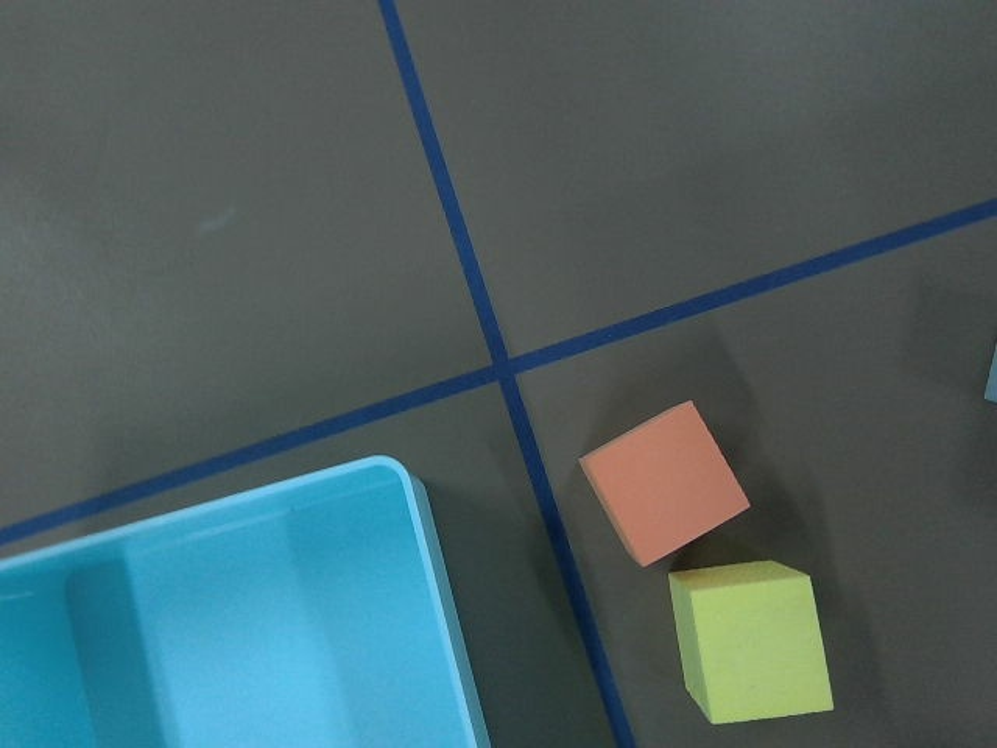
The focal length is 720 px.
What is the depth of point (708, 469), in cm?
36.8
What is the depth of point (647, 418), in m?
0.430
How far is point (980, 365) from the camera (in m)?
0.425
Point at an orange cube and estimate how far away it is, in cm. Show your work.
Position in the image: (665, 486)
Edge pixels: (608, 515), (720, 452)
Size in the image = √((720 − 608)² + (515 − 452)²) = 129 px
Actual size ≈ 6.6 cm
Distance = focal length × actual size / size in the image = 720 × 6.6 / 129 = 36.8 cm
